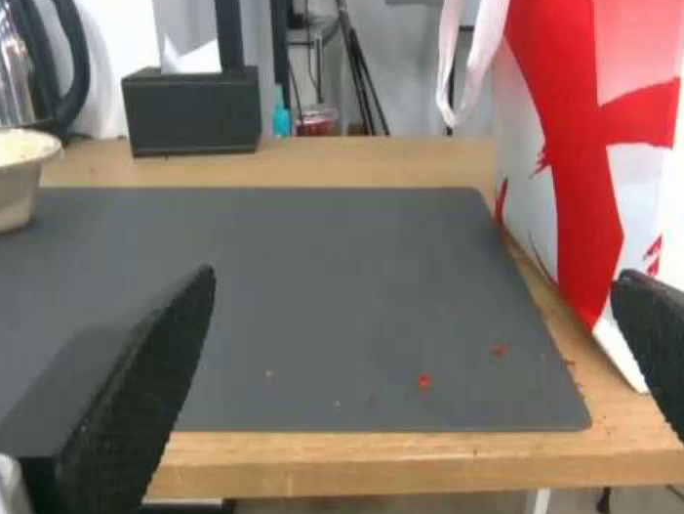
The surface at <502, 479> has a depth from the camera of 27.2 cm.
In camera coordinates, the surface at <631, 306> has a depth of 10.5 cm.
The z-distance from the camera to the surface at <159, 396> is 9.5 cm.
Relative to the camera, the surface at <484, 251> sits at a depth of 49.3 cm.
